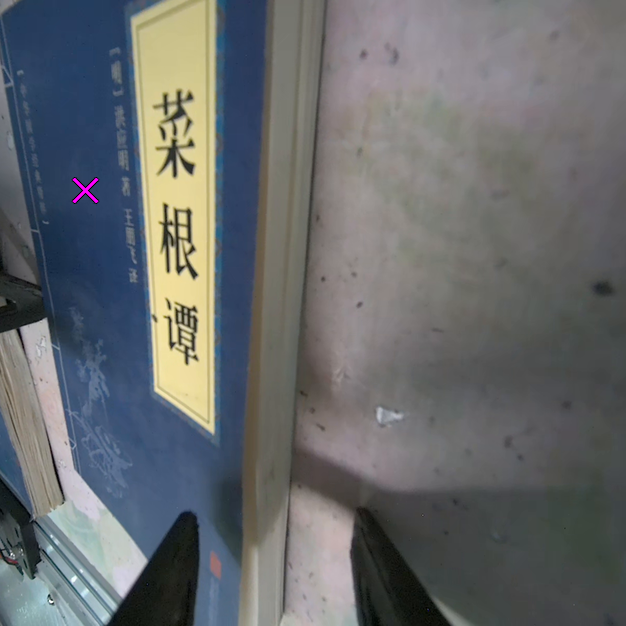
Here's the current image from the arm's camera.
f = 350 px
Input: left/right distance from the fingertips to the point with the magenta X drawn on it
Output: left by 0.061 meters
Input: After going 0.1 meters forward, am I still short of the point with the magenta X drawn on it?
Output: no
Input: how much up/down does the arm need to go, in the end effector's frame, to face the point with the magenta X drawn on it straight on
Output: up by 0.072 meters
